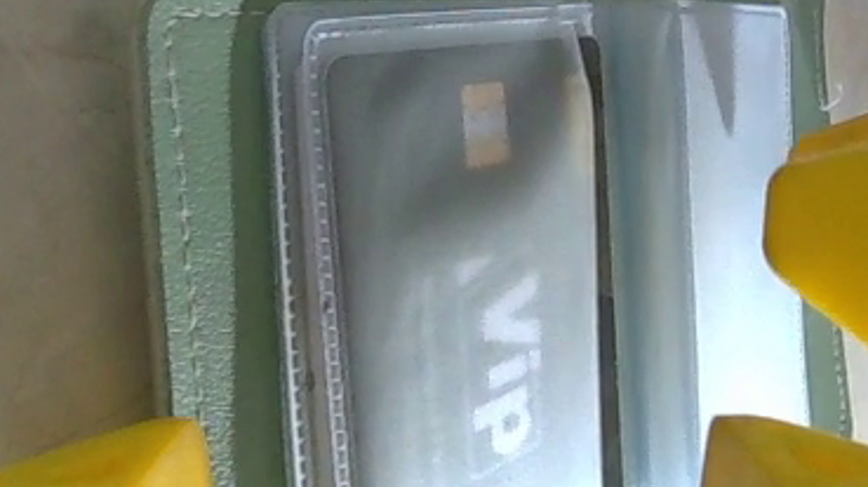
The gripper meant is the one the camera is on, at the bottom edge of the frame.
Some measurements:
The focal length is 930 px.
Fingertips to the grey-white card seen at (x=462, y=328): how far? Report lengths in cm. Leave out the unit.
2.9
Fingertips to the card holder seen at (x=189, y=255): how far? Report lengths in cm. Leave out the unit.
3.6
